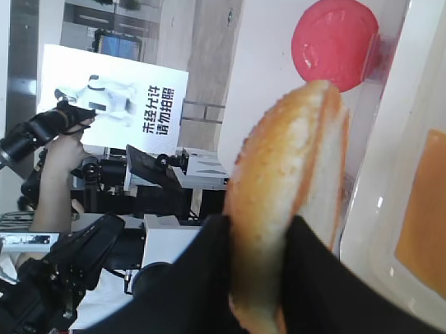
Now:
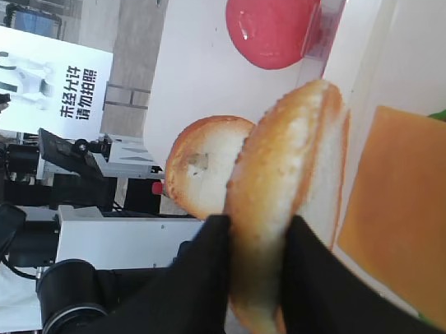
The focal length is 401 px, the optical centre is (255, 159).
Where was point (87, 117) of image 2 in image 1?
[166, 132]
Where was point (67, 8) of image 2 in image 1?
[147, 30]
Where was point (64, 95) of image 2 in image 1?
[146, 112]
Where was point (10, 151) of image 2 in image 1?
[102, 165]
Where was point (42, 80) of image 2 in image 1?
[127, 99]
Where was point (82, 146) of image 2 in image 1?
[163, 161]
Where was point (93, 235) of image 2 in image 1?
[173, 242]
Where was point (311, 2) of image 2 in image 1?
[370, 31]
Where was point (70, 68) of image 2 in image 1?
[151, 88]
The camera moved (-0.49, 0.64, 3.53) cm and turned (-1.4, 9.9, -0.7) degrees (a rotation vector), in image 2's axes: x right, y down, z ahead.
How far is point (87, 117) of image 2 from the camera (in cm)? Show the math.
Match in image 1: (166, 132)
Lens distortion: small
Without the rotation = (166, 132) rotated by (1.4, -9.9, 0.7) degrees = (90, 119)
Parallax in x = 90 - 87 = 3 px, too small to triangulate
Depth ≈ 281.3 cm
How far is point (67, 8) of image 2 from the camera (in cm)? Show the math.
Match in image 1: (147, 30)
Lens distortion: small
Without the rotation = (147, 30) rotated by (1.4, -9.9, 0.7) degrees = (69, 8)
Parallax in x = 69 - 67 = 2 px, too small to triangulate
Depth ≈ 454.3 cm
